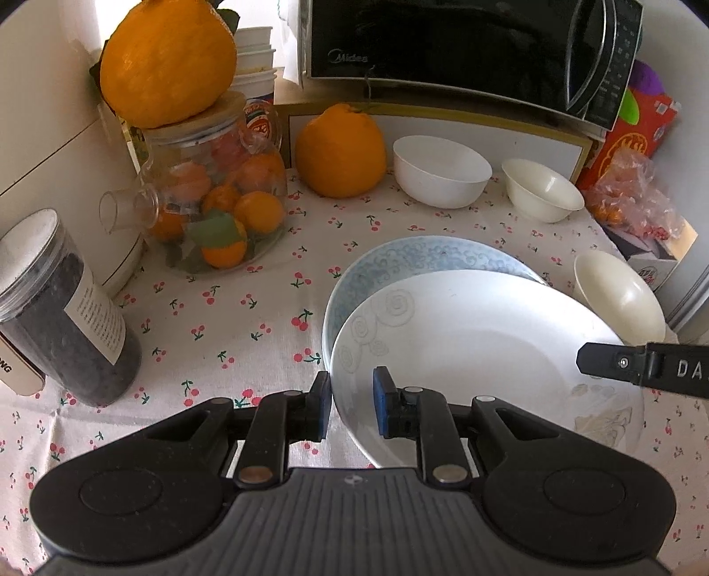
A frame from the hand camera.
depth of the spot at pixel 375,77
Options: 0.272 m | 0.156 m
0.272 m
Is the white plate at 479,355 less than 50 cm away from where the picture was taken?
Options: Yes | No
Yes
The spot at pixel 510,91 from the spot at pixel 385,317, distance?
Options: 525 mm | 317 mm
317 mm
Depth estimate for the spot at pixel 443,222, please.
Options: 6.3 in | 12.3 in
12.3 in
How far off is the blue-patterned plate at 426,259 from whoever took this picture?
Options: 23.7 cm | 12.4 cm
23.7 cm
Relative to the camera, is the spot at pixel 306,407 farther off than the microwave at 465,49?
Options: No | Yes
No
